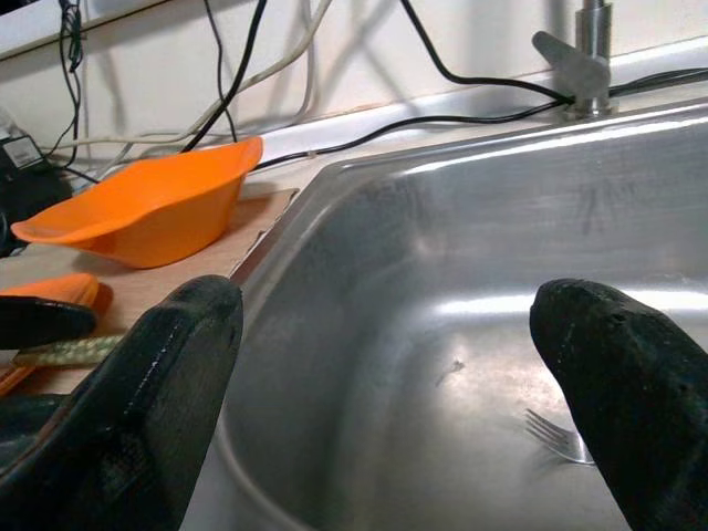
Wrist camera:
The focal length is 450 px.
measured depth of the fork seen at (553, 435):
34.3 cm
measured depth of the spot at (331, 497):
32.1 cm
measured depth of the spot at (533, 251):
44.4 cm
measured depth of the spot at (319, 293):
34.9 cm
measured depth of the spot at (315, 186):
44.3 cm
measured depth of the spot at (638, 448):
6.8 cm
